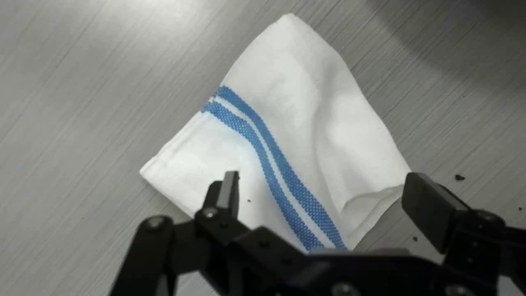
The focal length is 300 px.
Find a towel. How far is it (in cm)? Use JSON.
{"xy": [287, 126], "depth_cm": 17.6}
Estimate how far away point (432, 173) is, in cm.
23.2
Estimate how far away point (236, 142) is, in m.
0.207
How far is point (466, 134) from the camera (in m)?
0.226
